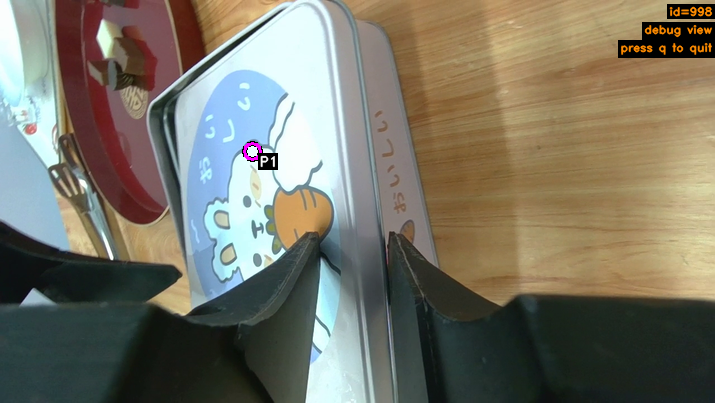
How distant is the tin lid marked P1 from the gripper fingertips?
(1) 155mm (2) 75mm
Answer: (2) 75mm
